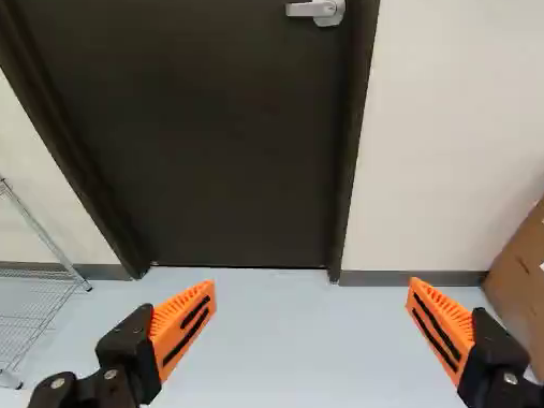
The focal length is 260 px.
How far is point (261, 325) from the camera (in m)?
1.026
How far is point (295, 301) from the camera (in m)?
1.117
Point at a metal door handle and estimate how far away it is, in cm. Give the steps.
Pixel: (325, 8)
Edge pixels: (285, 5), (344, 5)
Span in pixels = 344 - 285 = 59 px
Real span ~ 14.4 cm
Distance from the camera = focal length * real span / span in pixels = 260 * 14.4 / 59 = 63.5 cm
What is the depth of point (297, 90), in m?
0.754
